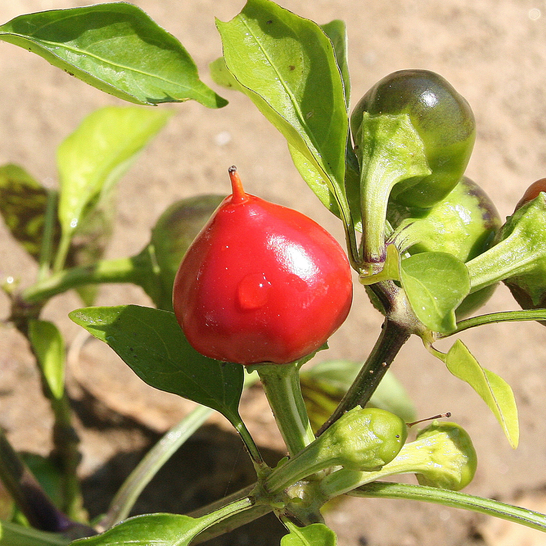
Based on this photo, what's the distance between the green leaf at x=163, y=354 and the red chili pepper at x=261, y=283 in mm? 24 millimetres
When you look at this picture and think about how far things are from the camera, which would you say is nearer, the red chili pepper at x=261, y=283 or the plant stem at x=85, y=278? the red chili pepper
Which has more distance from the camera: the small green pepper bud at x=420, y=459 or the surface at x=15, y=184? the surface at x=15, y=184
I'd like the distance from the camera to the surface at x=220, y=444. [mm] 251 millimetres
